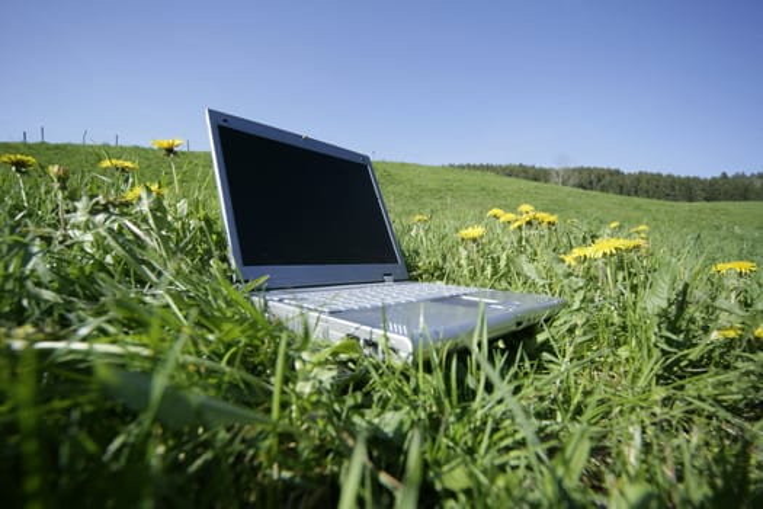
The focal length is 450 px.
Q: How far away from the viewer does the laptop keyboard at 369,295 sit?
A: The camera is 552 mm from the laptop keyboard at 369,295.
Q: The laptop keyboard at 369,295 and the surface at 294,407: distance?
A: That's roughly 252 mm.
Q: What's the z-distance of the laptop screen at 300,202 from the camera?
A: Approximately 649 mm.
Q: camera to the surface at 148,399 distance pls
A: Estimated at 232 mm.
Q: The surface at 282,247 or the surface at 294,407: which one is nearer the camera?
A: the surface at 294,407
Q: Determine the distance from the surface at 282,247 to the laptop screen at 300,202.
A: Looks like 88 mm.
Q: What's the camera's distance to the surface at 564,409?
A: 391 mm, roughly.
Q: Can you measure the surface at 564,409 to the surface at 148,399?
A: I'd say 327 mm.
